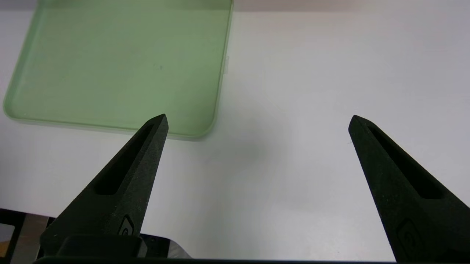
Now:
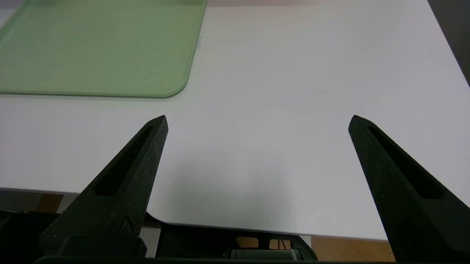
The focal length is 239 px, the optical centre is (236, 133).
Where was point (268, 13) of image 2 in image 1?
[304, 23]
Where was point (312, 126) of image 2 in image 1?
[341, 178]
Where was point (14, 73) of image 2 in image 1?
[50, 99]
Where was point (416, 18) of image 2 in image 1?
out of view
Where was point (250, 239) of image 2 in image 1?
out of view
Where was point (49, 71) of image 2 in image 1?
[81, 98]
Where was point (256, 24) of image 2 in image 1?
[289, 40]
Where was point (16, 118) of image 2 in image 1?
[63, 151]
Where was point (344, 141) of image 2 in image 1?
[373, 197]
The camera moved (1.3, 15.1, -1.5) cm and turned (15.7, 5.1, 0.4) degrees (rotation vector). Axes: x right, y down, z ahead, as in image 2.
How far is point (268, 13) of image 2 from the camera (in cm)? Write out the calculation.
Same point in image 1: (304, 23)
Lens distortion: small
Without the rotation = (304, 23) rotated by (-15.7, -5.1, -0.4) degrees = (277, 96)
Disparity in y = 96 − 13 = 83 px
Pixels from centre = 96 − 133 = -37 px
Depth = (focal length × move down − pixels from centre × move ahead) / disparity = (239 × 15.1 − (-37) × (-1.5)) / 83 = (3608.9 − 55.5) / 83 = 3553.4 / 83 = 42.8 cm
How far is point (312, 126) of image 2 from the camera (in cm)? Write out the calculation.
Same point in image 1: (341, 178)
Lens distortion: small
Without the rotation = (341, 178) rotated by (-15.7, -5.1, -0.4) degrees = (325, 248)
Disparity in y = 248 − 126 = 122 px
Pixels from centre = 248 − 133 = 115 px
Depth = (focal length × move down − pixels from centre × move ahead) / disparity = (239 × 15.1 − 115 × (-1.5)) / 122 = (3608.9 − (-172.5)) / 122 = 3781.4 / 122 = 31.0 cm
